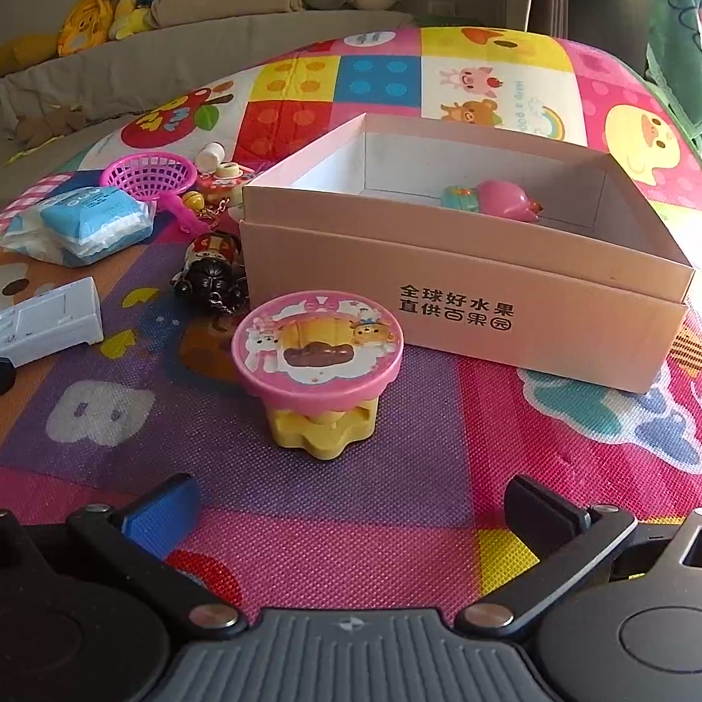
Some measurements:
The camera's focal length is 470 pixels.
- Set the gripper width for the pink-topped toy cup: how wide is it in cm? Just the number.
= 5.2
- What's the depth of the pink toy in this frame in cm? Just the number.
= 29.0
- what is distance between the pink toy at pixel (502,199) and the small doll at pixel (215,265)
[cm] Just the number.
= 19.4
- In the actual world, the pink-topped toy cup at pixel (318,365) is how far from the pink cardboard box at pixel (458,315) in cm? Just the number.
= 8.1
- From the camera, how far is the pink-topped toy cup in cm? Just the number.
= 14.3
